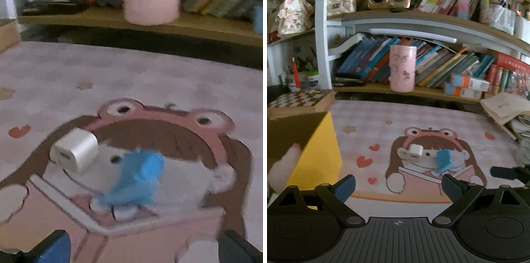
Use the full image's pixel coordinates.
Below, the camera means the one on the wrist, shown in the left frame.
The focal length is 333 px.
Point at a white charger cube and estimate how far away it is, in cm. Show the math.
Location: (76, 149)
Edges: (62, 168), (89, 131)
Size in the image = sqrt((89 - 62)^2 + (168 - 131)^2) = 46 px
Physical size ≈ 4.0 cm
Distance = focal length * physical size / size in the image = 333 * 4.0 / 46 = 29.0 cm
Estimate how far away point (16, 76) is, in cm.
45.1
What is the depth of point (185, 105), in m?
0.365
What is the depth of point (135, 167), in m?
0.252
